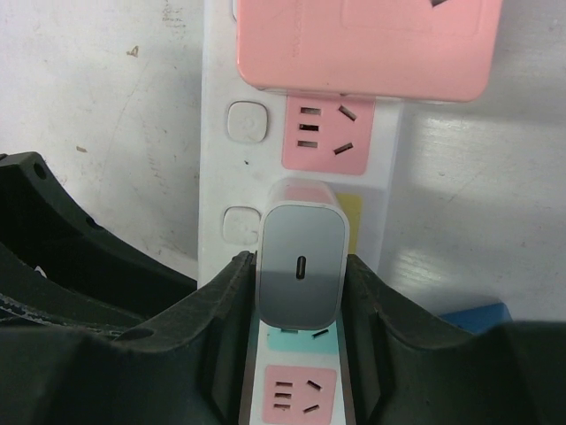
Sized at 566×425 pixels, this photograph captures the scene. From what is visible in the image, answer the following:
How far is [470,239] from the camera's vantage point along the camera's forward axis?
0.165 metres

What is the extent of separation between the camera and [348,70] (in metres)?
0.093

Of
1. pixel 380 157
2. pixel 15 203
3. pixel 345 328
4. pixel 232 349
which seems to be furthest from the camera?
pixel 15 203

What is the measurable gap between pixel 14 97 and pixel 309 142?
300 millimetres

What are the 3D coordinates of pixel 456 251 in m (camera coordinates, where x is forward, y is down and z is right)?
(0.169, 0.018, 0.079)

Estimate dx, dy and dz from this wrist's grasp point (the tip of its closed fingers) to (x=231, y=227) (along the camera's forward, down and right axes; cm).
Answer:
(0.9, -1.2, -2.7)

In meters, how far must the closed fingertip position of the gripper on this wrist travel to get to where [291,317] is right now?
0.030

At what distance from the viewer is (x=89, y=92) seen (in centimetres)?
27.6

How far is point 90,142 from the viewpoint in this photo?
28.7cm

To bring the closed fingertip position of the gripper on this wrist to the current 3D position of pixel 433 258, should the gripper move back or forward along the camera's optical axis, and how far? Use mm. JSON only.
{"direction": "forward", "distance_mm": 26}

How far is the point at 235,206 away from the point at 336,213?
0.179 ft

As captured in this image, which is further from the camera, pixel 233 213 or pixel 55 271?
pixel 55 271

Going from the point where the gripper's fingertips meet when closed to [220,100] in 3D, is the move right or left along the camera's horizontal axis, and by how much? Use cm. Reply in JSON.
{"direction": "left", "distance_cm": 2.9}

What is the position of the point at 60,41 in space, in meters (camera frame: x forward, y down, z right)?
(0.280, -0.122, -0.158)

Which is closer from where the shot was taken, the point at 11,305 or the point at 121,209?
the point at 11,305

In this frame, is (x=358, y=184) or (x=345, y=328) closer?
(x=345, y=328)

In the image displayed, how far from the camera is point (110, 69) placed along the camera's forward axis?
0.259m

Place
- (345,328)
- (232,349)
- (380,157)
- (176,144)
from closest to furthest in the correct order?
1. (232,349)
2. (345,328)
3. (380,157)
4. (176,144)

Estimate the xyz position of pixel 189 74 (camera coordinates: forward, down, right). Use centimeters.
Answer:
(22.6, -8.0, -5.4)

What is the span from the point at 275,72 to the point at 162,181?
179 millimetres

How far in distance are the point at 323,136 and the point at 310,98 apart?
0.015 m

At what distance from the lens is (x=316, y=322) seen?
12.3cm

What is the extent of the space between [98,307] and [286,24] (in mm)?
123

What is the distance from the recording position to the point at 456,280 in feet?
0.565

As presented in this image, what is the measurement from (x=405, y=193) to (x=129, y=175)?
0.624 ft

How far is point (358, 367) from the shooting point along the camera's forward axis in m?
0.097

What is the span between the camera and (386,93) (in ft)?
0.307
